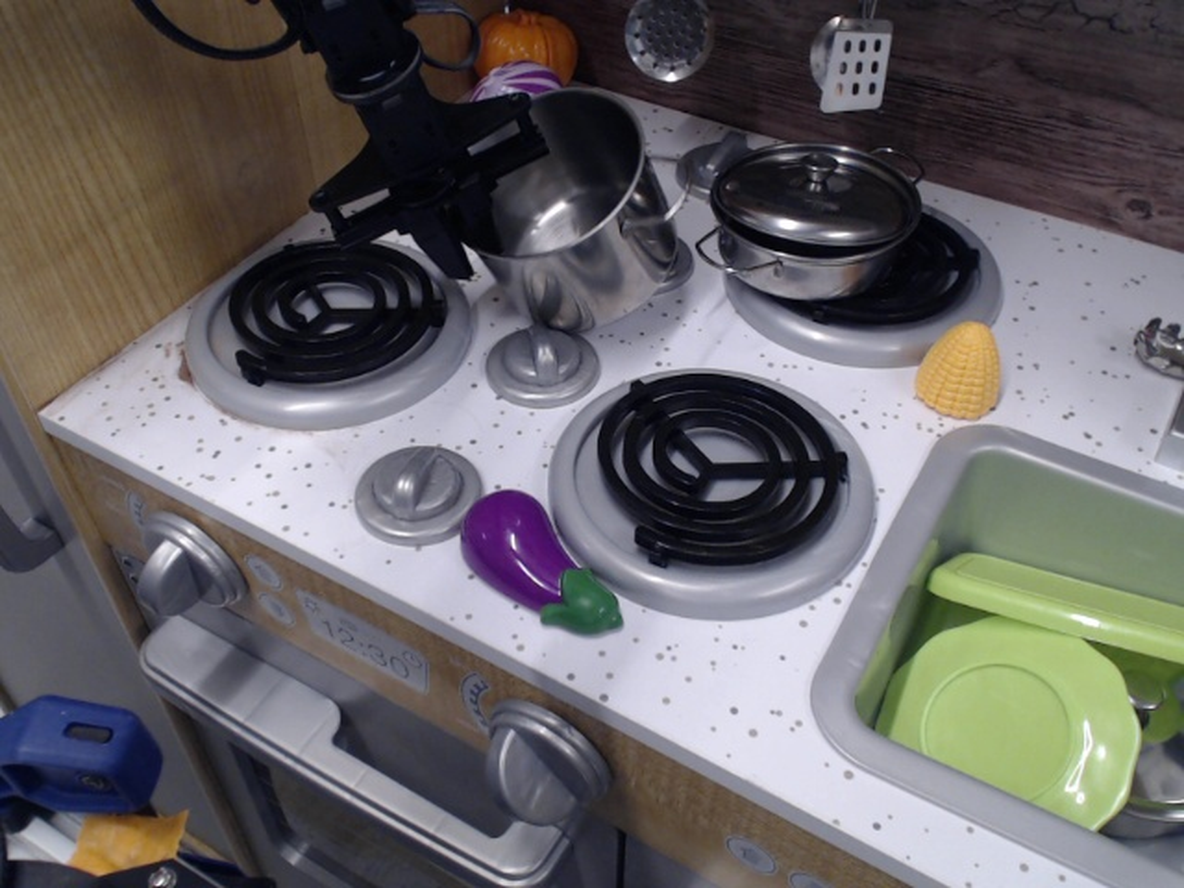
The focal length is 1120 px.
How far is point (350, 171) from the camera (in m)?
0.479
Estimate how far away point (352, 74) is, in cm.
42.9
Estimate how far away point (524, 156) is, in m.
0.488
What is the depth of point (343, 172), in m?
0.479
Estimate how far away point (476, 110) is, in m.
0.477
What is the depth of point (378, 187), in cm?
46.9
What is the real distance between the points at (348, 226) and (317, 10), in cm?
10.2
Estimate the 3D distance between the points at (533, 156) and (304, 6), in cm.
11.8
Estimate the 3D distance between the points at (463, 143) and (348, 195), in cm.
5.3
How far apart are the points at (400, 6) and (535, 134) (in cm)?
8.6
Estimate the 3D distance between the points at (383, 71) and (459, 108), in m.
0.056
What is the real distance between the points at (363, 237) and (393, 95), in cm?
7.8
